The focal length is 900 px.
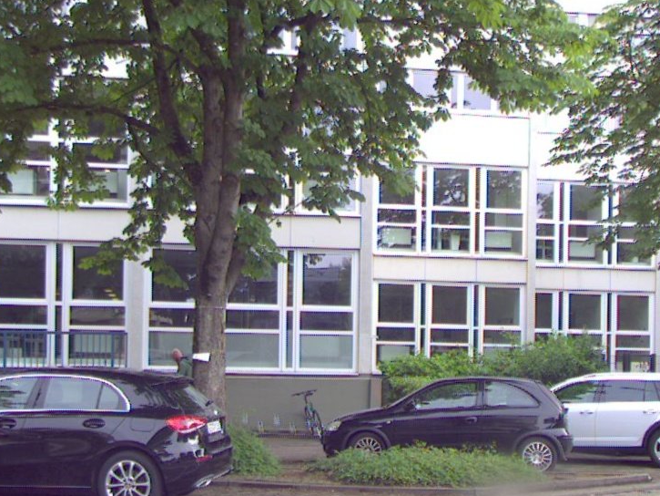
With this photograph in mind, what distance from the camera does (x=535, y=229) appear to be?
3239cm

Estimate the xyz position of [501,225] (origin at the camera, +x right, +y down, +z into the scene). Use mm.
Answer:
(5657, -638, 30639)

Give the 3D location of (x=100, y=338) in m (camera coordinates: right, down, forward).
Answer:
(-5.49, 2.07, 21.05)

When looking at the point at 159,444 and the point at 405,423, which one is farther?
the point at 405,423

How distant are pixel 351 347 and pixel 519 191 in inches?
442

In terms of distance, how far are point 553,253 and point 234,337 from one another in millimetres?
15158

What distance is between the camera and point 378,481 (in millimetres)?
10591

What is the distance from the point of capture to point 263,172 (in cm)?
1233

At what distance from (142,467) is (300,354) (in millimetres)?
13350

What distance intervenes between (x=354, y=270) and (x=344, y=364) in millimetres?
2223

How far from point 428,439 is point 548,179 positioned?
22.3 meters

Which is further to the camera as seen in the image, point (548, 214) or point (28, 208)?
point (548, 214)

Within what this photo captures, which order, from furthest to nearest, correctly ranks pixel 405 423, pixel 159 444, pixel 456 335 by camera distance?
pixel 456 335
pixel 405 423
pixel 159 444

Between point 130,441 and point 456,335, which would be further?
point 456,335

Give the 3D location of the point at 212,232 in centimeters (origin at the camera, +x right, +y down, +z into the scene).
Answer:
(-152, -18, 1159)

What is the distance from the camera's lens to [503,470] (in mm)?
11220

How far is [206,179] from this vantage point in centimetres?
1224

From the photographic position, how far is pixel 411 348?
27098 mm

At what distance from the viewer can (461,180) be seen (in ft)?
99.3

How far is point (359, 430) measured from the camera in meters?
13.4

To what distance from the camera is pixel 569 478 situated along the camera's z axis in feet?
38.1

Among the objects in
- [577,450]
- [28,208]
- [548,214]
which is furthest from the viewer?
[548,214]

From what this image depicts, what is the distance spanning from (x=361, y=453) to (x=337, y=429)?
2.33 m
